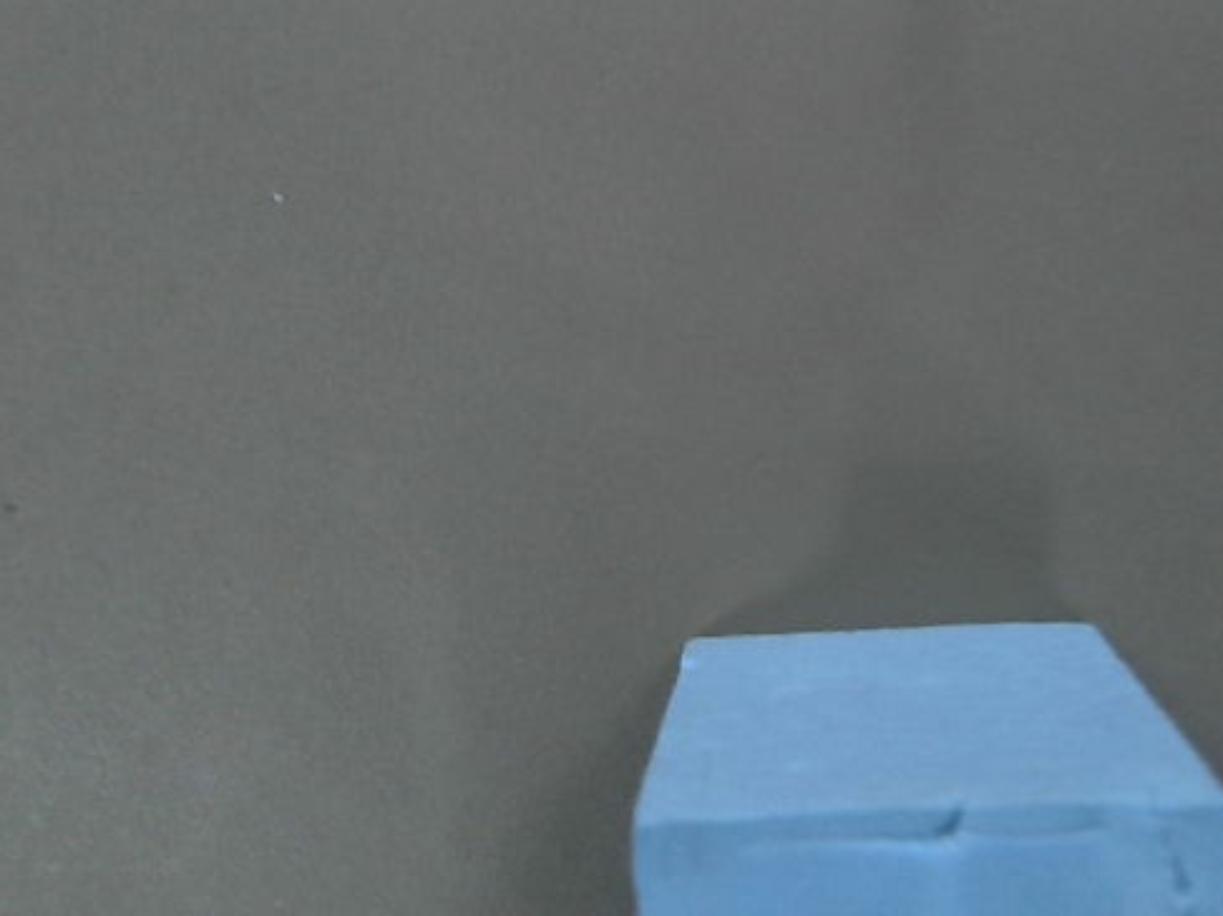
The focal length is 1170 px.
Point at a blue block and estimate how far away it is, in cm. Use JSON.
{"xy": [937, 771], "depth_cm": 12.2}
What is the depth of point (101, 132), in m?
0.17
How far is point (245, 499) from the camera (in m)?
0.17
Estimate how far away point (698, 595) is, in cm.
17.3
